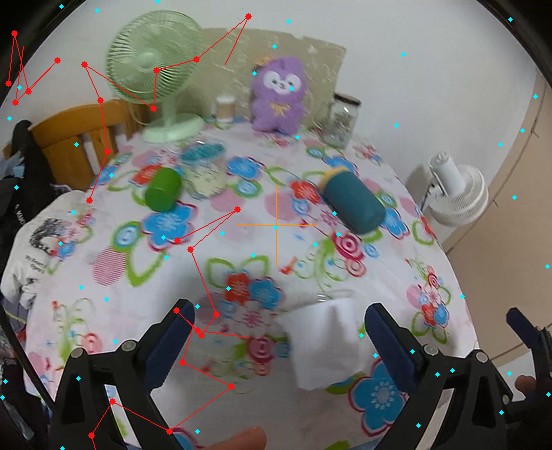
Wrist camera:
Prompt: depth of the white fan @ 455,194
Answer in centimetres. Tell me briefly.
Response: It's roughly 57.1 cm from the lens.

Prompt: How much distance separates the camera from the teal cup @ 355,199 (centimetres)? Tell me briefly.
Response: Estimated at 29.6 cm.

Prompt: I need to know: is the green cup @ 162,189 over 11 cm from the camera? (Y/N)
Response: Y

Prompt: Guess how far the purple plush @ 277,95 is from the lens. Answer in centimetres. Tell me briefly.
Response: Close to 43.2 cm.

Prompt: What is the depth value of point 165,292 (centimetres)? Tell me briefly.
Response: Around 21.2 cm.

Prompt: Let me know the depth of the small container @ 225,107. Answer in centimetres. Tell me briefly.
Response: Its depth is about 48.3 cm.

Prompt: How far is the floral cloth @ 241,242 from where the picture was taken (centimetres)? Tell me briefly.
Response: Close to 27.2 cm.

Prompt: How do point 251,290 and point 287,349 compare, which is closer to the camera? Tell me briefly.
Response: That's point 287,349.

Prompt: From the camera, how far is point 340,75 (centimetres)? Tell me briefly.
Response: Roughly 45.9 cm.

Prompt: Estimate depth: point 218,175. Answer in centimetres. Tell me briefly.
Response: The depth is 29.0 cm.

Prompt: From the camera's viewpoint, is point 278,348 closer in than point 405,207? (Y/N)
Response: Y

